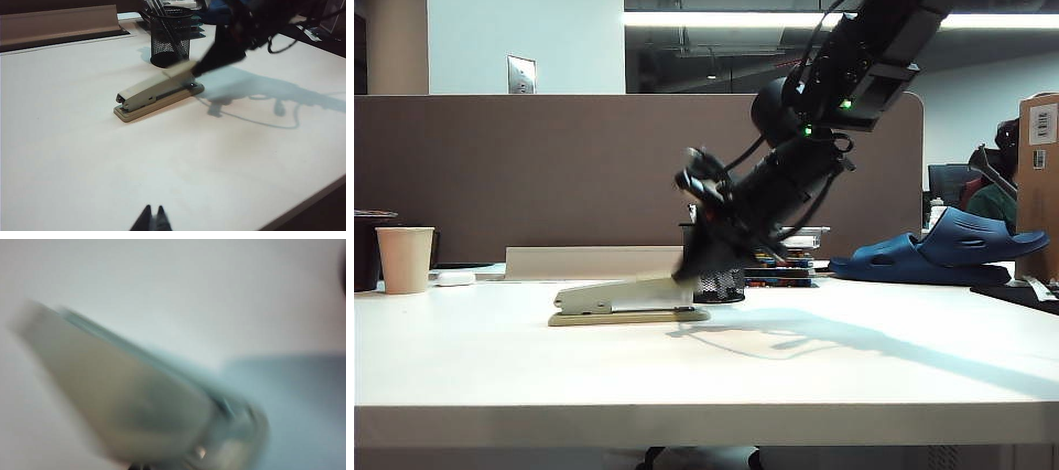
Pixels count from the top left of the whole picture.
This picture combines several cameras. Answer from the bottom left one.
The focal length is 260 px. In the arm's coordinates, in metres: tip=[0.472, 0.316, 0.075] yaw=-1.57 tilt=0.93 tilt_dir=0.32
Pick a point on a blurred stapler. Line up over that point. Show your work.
Blurred stapler: pixel (132, 406)
Where the gripper would land: (173, 465)
Gap right in the image: about -0.024 m
Gap up in the image: about 0.028 m
Image right, in the arm's axes = (cos(yaw), sin(yaw)) = (cos(-1.57), sin(-1.57)) = (0.001, -1.000)
Image up, in the arm's axes = (-sin(yaw), cos(yaw)) = (1.000, 0.001)
Move = gap right * image right + gap up * image up = -0.024 * (0.001, -1.000) + 0.028 * (1.000, 0.001) = (0.028, 0.024) m
New position = tip + move = (0.472, 0.316) + (0.028, 0.024) = (0.500, 0.340) m
Length of the move = sqrt(0.028^2 + 0.024^2) = 0.037 m
Lined up already (within 0.02 m)? 0.037 >= 0.02, so no
